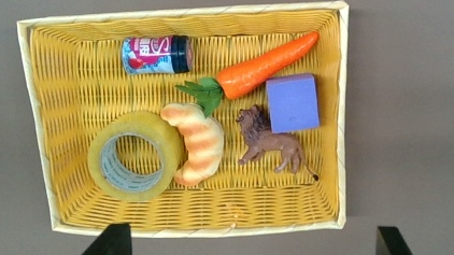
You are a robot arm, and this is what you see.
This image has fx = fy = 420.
How big is the gap between the gripper tips and the yellow basket at (187,12)? In m, please. -> 0.367
